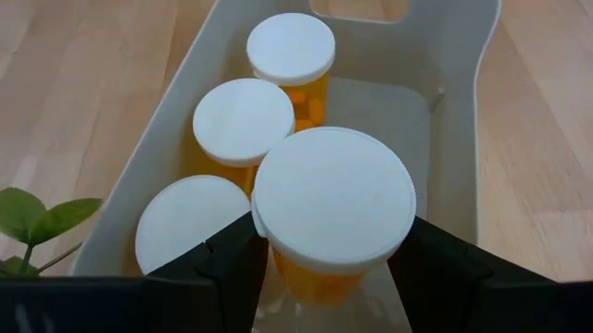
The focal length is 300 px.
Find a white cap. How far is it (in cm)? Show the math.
Pixel: (291, 42)
Opposite edges: (246, 49), (334, 49)
Size in the image = 334 − 246 = 88 px
Actual size ≈ 4.3 cm
Depth = focal length × actual size ÷ size in the image = 300 × 4.3 ÷ 88 = 14.7 cm
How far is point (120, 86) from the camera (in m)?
0.229
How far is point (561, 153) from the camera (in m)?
0.177
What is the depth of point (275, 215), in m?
0.074
